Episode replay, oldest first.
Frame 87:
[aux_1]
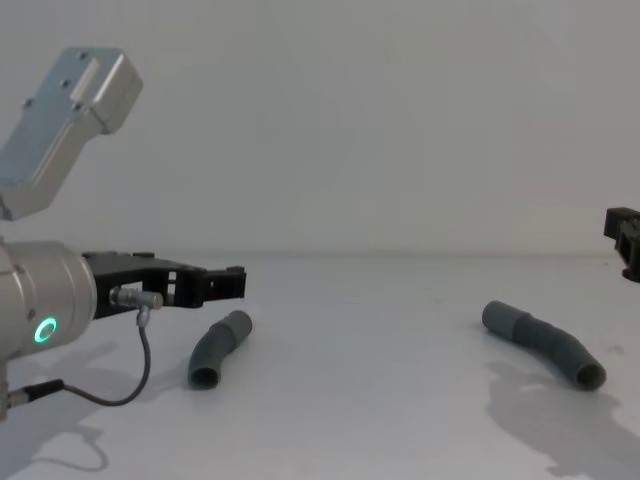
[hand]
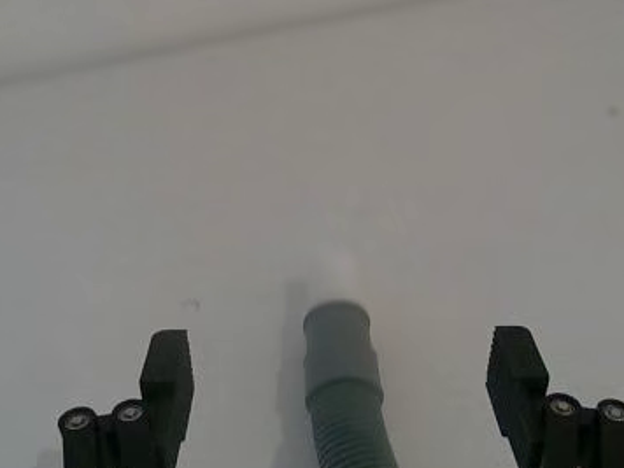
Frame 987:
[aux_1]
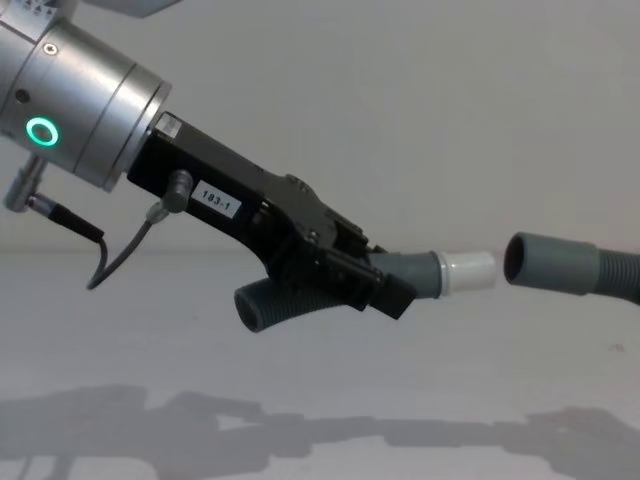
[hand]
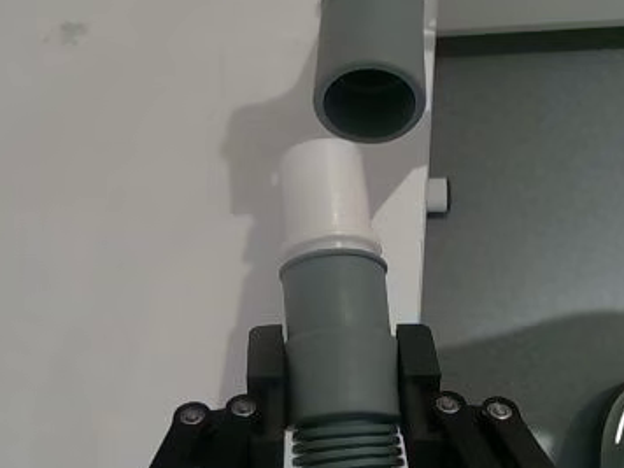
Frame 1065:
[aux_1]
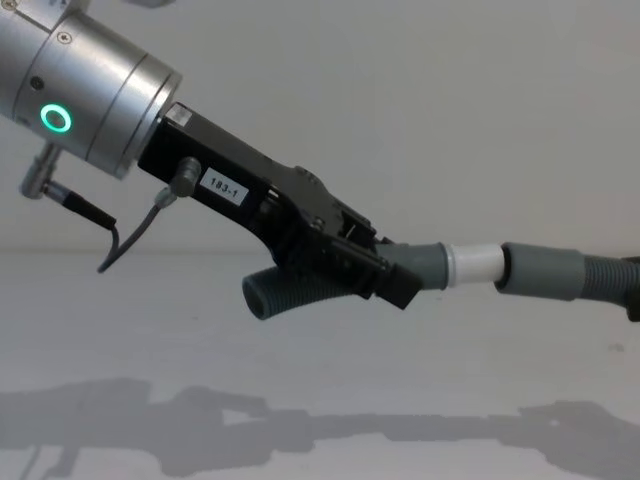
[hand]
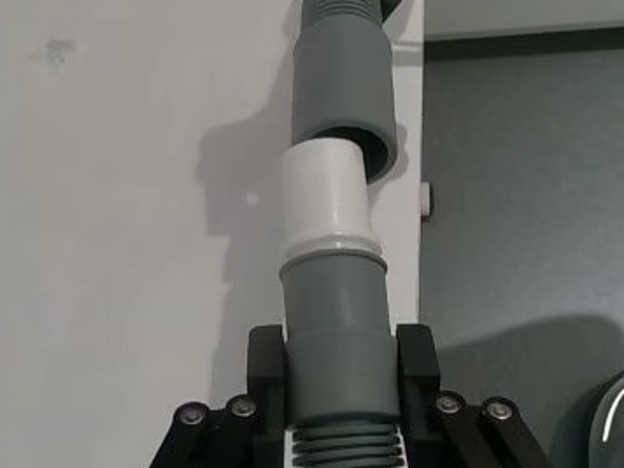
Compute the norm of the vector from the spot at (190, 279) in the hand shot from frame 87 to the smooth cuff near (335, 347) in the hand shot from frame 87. approx 3.5 inches
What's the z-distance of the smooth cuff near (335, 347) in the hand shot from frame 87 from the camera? 9.0 inches or so.
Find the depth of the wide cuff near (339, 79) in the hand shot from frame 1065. I'd say 7.8 inches.
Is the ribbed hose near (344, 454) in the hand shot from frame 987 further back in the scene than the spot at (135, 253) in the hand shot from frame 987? no
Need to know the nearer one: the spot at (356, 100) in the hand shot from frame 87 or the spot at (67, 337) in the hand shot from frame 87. The spot at (67, 337) in the hand shot from frame 87 is the nearer one.
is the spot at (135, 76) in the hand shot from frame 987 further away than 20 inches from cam no
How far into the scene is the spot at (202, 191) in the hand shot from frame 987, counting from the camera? 11.8 inches from the camera.
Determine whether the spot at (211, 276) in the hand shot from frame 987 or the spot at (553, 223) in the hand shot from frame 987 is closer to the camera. The spot at (211, 276) in the hand shot from frame 987, it seems.
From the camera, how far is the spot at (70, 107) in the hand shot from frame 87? Roughly 15.7 inches from the viewpoint.
